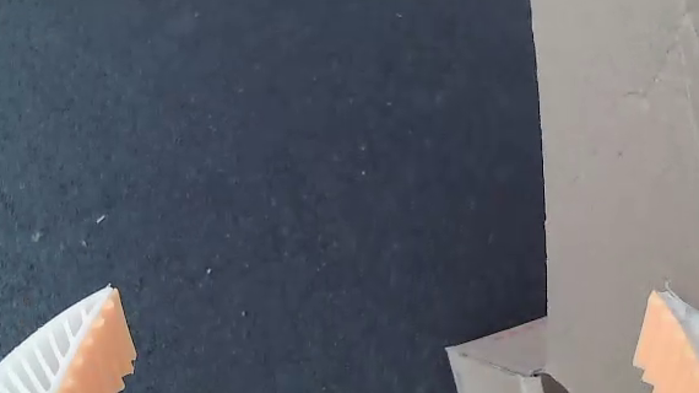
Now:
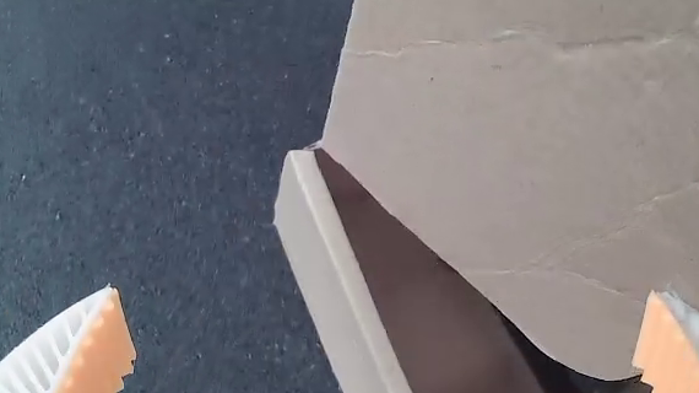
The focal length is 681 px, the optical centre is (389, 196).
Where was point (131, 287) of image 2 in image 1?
[313, 387]
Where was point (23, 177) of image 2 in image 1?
[208, 270]
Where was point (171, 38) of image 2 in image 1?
[366, 153]
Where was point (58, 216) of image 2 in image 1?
[244, 313]
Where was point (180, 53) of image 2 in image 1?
[375, 169]
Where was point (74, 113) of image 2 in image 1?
[265, 215]
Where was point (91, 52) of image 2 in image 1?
[284, 155]
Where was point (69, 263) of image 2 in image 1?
[252, 358]
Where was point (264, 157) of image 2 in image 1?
[448, 280]
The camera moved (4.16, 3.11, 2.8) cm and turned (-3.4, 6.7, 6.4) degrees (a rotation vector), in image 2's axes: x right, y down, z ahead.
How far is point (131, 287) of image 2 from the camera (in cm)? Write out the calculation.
Match in image 1: (313, 387)
Lens distortion: too large to triangulate
Depth ≈ 22.9 cm
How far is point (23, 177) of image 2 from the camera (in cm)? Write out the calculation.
Match in image 1: (208, 270)
Lens distortion: too large to triangulate
Depth ≈ 22.6 cm
